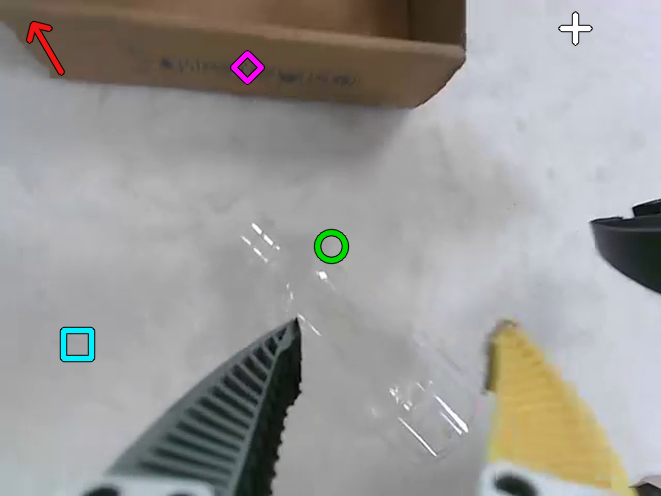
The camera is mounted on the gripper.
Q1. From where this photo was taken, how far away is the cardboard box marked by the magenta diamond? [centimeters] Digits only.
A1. 17.8

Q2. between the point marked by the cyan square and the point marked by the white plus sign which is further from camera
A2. point marked by the white plus sign

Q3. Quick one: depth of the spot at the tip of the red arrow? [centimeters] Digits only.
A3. 14.7

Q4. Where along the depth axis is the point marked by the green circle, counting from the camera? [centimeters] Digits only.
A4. 20.5

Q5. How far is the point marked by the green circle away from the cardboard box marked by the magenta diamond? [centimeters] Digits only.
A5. 8.0

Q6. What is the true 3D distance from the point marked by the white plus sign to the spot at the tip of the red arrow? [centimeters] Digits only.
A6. 23.9

